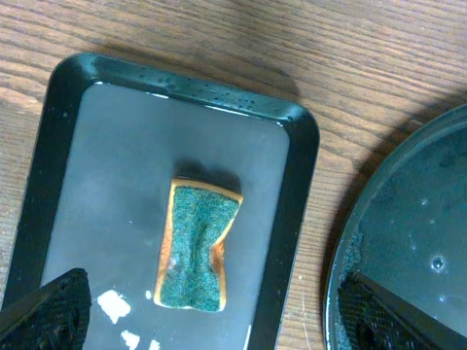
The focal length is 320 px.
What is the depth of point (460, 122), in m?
0.27
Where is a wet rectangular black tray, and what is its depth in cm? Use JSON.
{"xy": [142, 125], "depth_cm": 24.9}
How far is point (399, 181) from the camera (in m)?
0.27
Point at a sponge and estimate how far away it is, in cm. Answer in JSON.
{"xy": [203, 204], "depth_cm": 22.5}
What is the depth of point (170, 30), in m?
0.25
